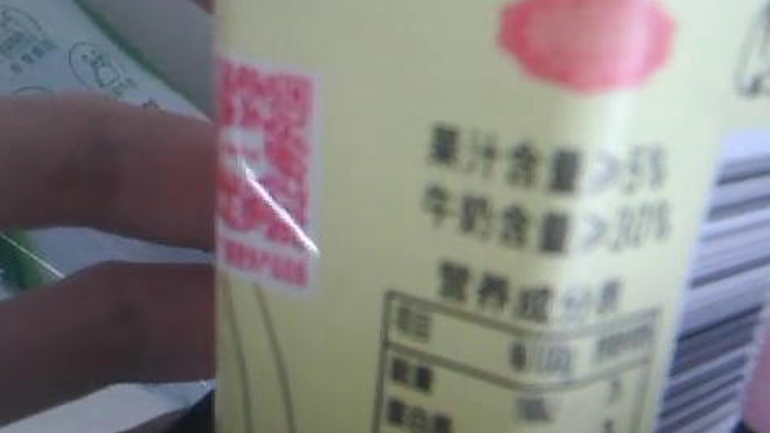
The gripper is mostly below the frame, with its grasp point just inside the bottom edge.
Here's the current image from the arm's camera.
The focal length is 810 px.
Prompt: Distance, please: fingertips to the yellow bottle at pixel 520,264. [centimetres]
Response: 6.3 centimetres

